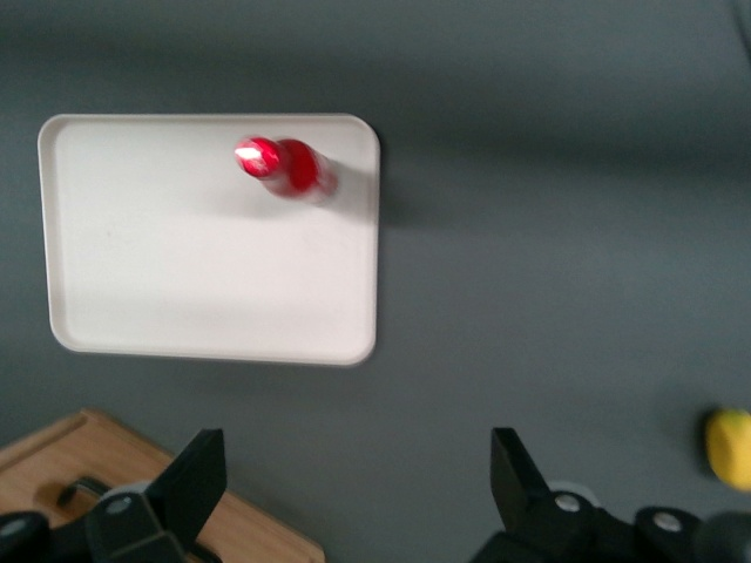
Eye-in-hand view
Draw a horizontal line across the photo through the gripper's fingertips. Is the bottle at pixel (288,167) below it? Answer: no
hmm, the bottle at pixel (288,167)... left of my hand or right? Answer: left
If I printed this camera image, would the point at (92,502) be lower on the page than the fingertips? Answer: yes
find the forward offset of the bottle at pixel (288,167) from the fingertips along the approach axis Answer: 0.194 meters
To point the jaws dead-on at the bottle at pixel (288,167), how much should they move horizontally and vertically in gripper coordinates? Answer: 0.060 meters left / 0.114 meters up
